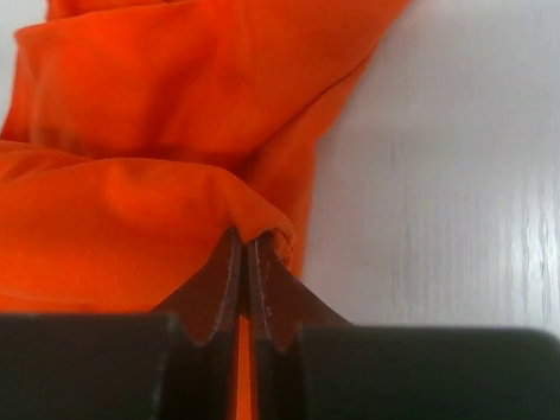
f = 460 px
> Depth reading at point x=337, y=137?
20.3 centimeters.
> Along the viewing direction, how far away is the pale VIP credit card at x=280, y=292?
I don't see any pale VIP credit card in this image.
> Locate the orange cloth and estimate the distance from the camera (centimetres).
x=198, y=97, 19.8 centimeters
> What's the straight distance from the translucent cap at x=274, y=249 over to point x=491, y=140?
I can't answer that: there isn't a translucent cap in the photo.
